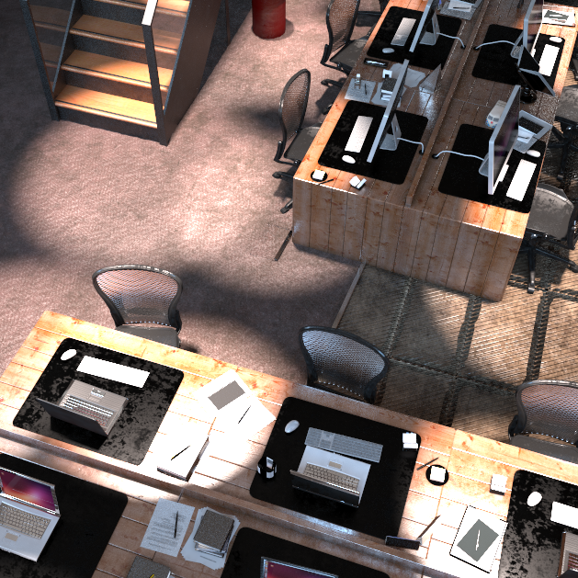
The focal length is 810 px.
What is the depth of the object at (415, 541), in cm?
435.8
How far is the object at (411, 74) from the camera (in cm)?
701.5
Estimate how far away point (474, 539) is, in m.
4.335
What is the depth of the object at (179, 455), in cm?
471.7
